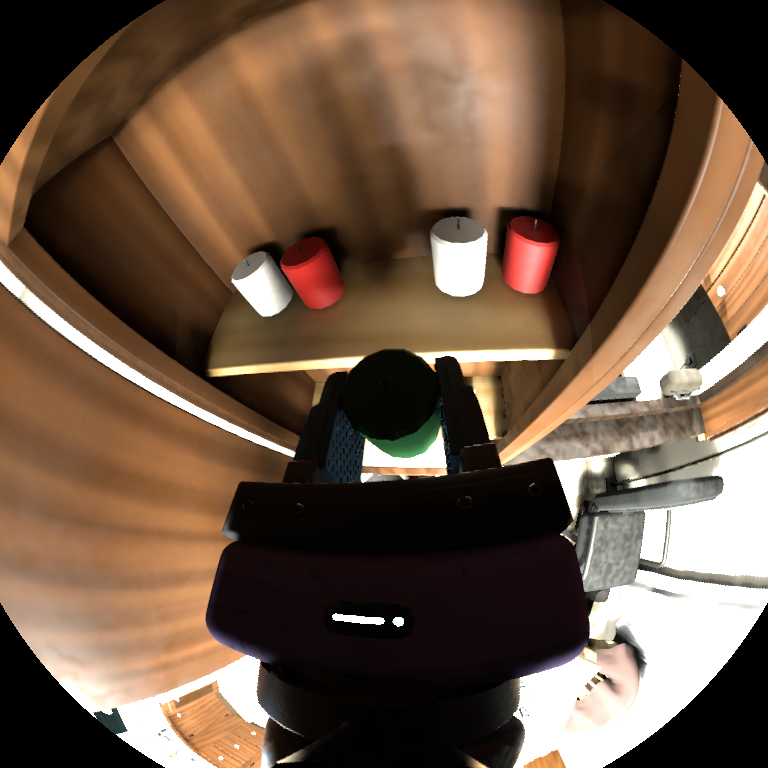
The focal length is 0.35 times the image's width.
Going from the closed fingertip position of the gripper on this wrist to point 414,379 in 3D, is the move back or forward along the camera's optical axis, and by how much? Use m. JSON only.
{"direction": "back", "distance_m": 0.029}

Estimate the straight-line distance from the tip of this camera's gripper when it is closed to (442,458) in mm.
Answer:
552

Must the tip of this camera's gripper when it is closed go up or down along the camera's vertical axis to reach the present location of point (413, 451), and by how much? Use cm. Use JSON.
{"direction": "down", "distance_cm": 2.7}

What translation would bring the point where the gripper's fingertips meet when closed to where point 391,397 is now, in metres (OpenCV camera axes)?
(-0.004, 0.000, -0.030)

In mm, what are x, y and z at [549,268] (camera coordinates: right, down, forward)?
(120, -84, 155)

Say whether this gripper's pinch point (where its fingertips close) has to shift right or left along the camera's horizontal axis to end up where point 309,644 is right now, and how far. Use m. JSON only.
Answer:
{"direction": "left", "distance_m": 0.022}

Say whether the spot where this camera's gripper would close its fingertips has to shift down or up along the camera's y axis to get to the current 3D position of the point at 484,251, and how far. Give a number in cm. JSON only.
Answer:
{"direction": "up", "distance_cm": 9.5}

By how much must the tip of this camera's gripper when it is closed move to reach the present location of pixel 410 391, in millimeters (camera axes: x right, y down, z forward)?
(4, -2, -30)

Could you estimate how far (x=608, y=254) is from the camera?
0.323 feet

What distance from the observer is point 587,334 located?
0.111 m

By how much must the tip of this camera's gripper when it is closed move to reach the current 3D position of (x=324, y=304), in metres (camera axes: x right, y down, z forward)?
(-0.056, -0.071, 0.078)

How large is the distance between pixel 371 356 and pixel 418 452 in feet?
0.179

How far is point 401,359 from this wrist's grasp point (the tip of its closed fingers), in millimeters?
28

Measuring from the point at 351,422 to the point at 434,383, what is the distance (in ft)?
0.116

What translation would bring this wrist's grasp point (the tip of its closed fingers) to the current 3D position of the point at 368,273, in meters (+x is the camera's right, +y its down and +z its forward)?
(-0.020, -0.103, 0.091)

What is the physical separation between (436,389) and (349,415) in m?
0.035

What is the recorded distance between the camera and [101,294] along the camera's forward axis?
11.0 centimetres

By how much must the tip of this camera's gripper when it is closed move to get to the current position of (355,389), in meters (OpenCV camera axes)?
(-0.018, -0.003, -0.025)

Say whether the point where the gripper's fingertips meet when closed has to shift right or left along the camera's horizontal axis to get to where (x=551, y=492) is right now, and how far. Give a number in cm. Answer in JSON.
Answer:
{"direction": "right", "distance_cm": 3.4}

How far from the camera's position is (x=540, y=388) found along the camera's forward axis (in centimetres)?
23.7
